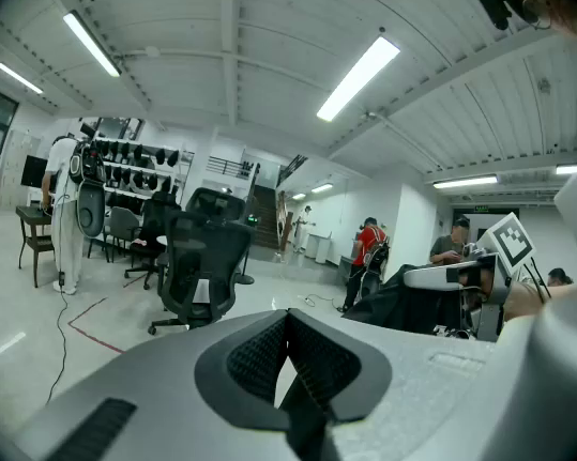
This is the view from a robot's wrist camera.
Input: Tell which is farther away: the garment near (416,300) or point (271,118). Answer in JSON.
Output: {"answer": "point (271,118)"}
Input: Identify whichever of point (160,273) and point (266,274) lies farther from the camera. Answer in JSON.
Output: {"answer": "point (266,274)"}
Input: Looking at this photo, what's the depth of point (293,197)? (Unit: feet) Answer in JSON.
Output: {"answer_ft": 19.3}
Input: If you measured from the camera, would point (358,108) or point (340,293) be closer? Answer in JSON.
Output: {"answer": "point (358,108)"}
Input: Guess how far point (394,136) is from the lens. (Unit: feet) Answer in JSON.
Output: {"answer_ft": 7.2}
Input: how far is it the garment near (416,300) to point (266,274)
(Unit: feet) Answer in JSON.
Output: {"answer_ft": 10.4}
